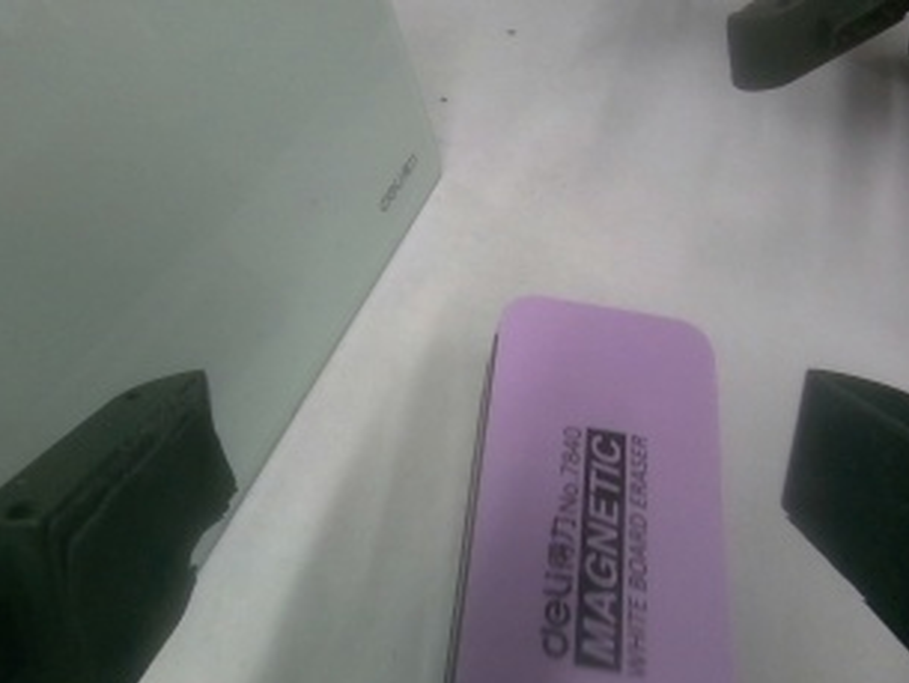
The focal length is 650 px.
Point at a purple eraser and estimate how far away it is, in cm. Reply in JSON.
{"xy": [591, 636], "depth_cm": 11.5}
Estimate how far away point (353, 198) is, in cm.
16.3
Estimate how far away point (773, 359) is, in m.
0.179
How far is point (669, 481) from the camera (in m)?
0.130
